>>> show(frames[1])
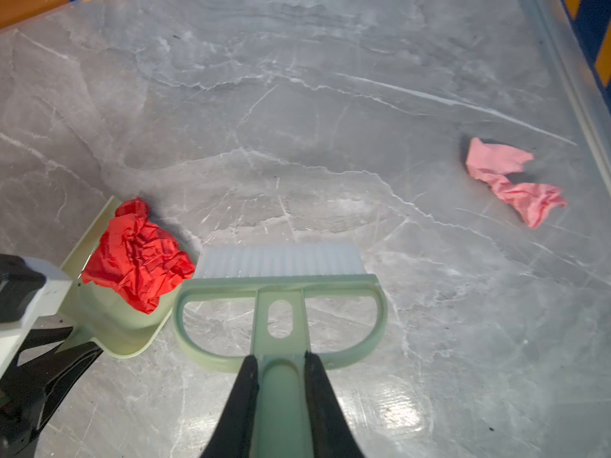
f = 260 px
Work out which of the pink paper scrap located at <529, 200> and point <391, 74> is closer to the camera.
the pink paper scrap located at <529, 200>
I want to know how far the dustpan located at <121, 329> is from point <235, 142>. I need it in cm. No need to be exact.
About 22 cm.
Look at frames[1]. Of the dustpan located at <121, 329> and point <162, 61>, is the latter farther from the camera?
Yes
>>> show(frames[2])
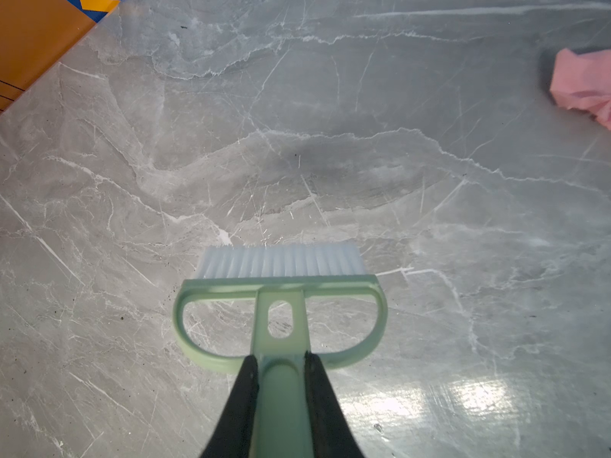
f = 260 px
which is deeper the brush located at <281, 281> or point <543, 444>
Point <543, 444>, I'd say.
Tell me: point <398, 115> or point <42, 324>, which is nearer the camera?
Pretty sure it's point <398, 115>.
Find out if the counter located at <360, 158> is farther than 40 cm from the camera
No
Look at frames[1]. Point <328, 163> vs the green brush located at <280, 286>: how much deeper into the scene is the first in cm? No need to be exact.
Roughly 15 cm.
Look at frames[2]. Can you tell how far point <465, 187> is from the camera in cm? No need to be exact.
Maybe 20 cm.
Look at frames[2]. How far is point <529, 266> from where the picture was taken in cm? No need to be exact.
I'd estimate 19 cm.
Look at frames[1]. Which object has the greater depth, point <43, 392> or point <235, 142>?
I'd go with point <235, 142>.
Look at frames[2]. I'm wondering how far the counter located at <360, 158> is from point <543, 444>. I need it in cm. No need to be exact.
Approximately 22 cm.
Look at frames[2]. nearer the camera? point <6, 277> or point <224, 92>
Point <224, 92> is the nearer one.
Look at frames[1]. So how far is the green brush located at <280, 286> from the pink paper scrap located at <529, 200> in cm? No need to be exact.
Straight line: 23 cm.
